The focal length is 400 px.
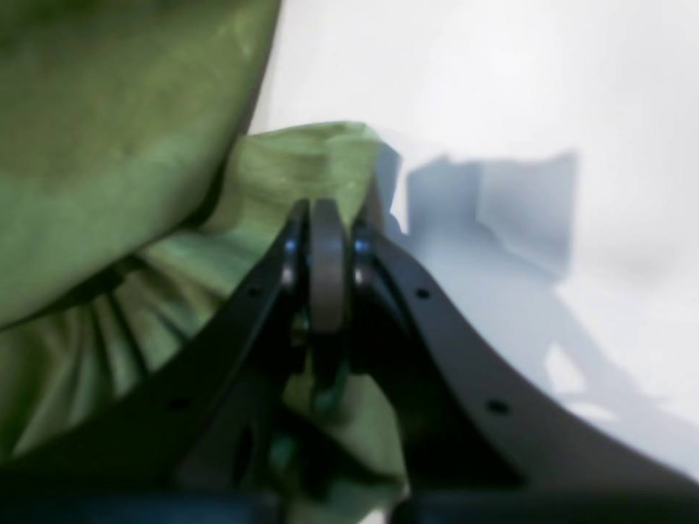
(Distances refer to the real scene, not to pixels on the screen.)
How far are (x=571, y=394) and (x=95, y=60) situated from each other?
181 millimetres

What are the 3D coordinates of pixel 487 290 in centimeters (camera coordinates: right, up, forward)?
(3.9, -0.8, 11.5)

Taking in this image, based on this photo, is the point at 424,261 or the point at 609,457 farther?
the point at 424,261

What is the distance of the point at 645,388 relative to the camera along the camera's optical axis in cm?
11.1

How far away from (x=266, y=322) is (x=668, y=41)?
0.104 metres

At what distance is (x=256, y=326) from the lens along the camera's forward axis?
72mm

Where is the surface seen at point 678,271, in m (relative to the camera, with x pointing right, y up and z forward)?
(0.081, -0.002, 0.101)

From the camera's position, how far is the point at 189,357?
0.064m

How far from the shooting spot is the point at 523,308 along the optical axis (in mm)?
114

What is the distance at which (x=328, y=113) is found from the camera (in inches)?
4.49

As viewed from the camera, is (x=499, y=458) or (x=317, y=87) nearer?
(x=499, y=458)

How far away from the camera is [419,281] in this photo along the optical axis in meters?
0.086

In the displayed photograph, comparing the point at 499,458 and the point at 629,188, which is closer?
the point at 499,458

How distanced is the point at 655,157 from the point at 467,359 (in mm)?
72

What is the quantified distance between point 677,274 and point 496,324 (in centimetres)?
4.5

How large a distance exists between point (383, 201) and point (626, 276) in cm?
6.6

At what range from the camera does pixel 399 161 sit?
0.112 metres

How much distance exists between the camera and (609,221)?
0.333 ft

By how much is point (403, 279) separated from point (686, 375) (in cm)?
8.5

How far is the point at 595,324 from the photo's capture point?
0.110m

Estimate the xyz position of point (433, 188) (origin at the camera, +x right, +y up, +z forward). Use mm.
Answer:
(23, 20, 112)
